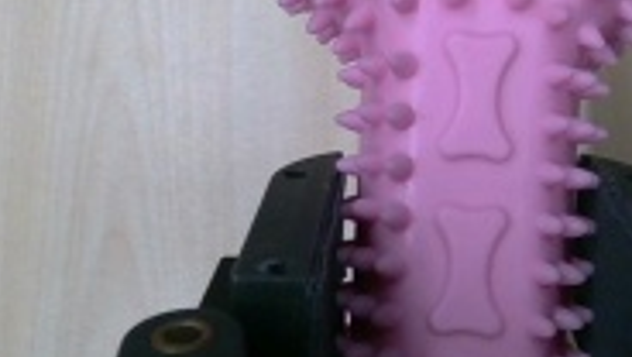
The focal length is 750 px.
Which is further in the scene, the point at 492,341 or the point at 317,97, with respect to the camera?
the point at 317,97

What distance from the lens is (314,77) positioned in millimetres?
226

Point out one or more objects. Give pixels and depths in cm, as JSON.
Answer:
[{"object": "pink spiky bone-shaped toy", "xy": [465, 90], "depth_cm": 8.7}]

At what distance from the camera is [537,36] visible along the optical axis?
3.40 inches

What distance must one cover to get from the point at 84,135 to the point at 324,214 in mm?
168

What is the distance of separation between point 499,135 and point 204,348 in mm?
41

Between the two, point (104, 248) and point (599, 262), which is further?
point (104, 248)

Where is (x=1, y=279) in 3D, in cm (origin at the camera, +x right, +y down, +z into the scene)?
(-9.5, 3.1, 23.8)

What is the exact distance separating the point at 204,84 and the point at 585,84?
0.16 metres

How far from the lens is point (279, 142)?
0.742 ft

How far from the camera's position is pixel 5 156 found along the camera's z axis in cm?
24.2

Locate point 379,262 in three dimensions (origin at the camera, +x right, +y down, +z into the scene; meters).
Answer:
(0.008, 0.010, 0.088)

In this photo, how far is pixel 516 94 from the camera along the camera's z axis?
86 millimetres

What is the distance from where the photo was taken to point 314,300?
0.242ft

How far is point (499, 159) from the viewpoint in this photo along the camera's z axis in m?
0.09

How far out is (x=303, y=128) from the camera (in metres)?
0.23
